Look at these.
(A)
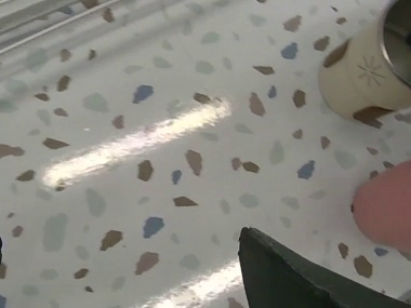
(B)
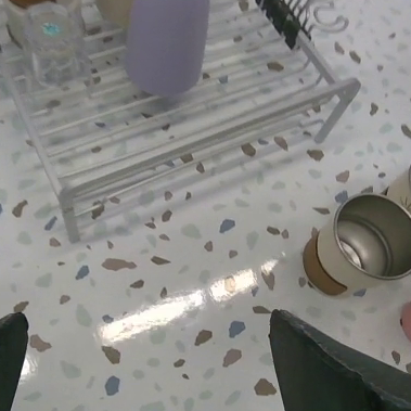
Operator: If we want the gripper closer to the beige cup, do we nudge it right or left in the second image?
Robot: Left.
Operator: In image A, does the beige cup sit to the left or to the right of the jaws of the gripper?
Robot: Right.
